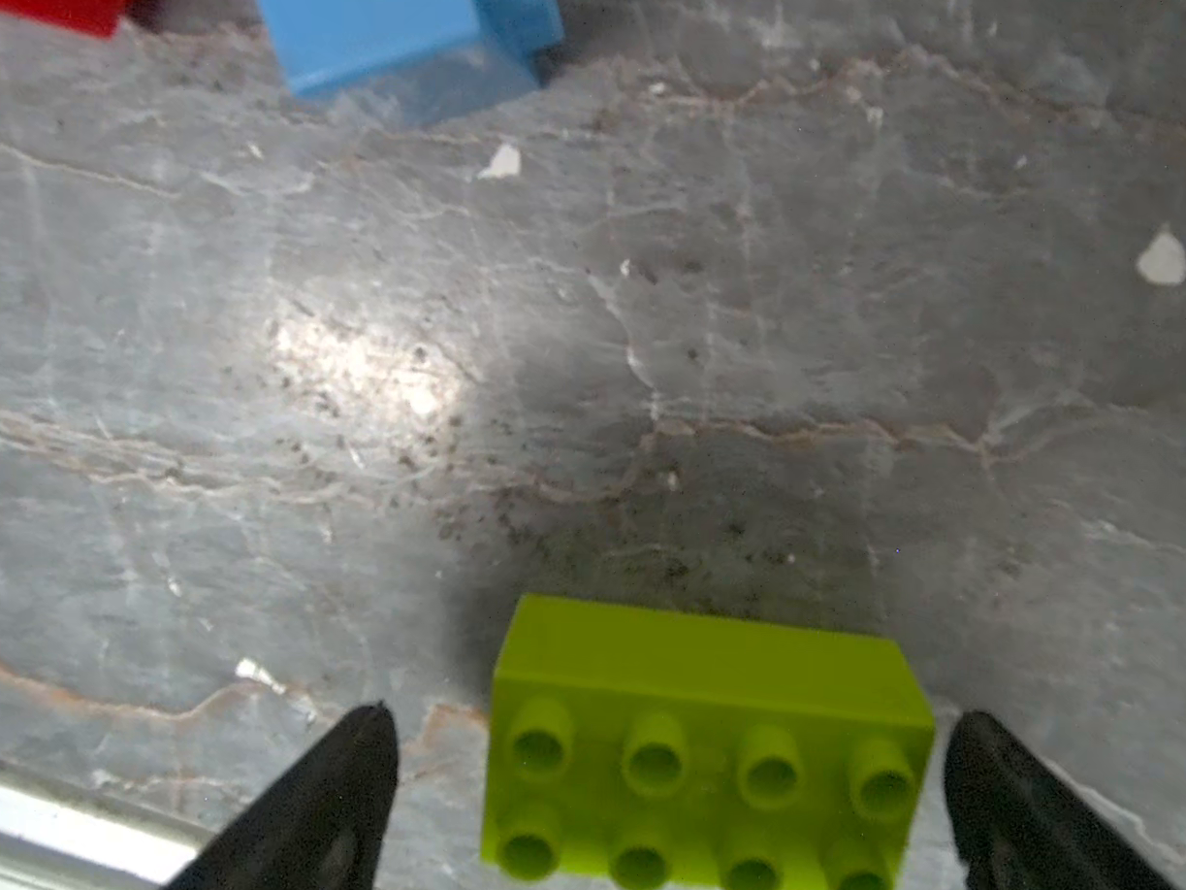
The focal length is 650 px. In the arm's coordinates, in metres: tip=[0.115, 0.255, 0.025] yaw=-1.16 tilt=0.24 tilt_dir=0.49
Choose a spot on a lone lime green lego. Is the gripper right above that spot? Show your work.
Lone lime green lego: at (707, 753)
Where the gripper would land: (667, 740)
Gap right in the picture ≈ 0.005 m
Gap up in the picture ≈ 0.000 m
Picture right, in the arm's axes = (cos(yaw), sin(yaw)) = (cos(-1.16), sin(-1.16)) = (0.399, -0.917)
Picture up, in the arm's axes = (-sin(yaw), cos(yaw)) = (0.917, 0.399)
Move = gap right × picture right + gap up × picture up = 0.005 × (0.399, -0.917) + 0.000 × (0.917, 0.399) = (0.002, -0.005) m
Target = tip + move = (0.115, 0.255) + (0.002, -0.005) = (0.117, 0.250) m
Distance to move = √(0.002² + (-0.005)²) = 0.005 m
Lined up (within 0.02 m)? 0.005 < 0.02, so yes
